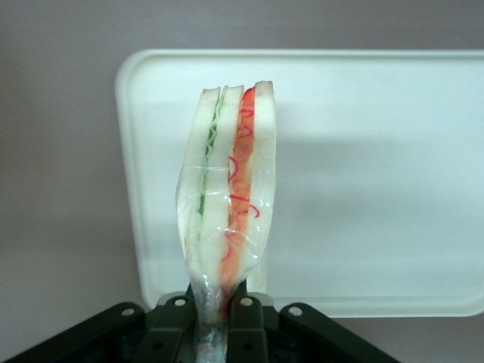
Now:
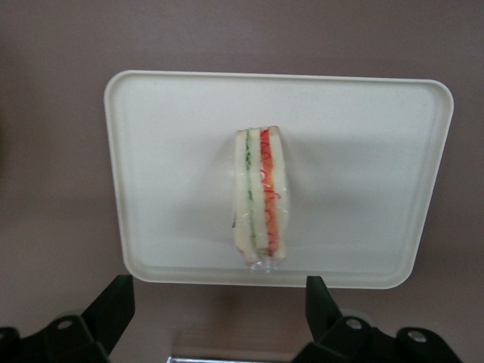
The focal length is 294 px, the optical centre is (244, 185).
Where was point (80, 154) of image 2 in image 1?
[87, 162]
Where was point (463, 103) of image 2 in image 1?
out of view
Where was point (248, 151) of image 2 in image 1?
moved
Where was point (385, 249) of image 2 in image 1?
[466, 267]
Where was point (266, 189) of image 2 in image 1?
moved
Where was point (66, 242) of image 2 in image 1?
[70, 273]
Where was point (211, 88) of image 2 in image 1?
[255, 73]
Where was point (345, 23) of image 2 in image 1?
out of view
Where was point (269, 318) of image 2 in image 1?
hidden
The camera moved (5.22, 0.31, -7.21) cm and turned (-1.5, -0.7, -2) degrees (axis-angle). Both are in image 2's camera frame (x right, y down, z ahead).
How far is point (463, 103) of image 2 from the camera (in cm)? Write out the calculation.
Match in image 1: out of view, so can't triangulate
Depth by eye ≈ 31.8 cm
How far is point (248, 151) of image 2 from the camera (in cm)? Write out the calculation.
Match in image 1: it moved, so can't triangulate
Depth by eye ≈ 31.6 cm
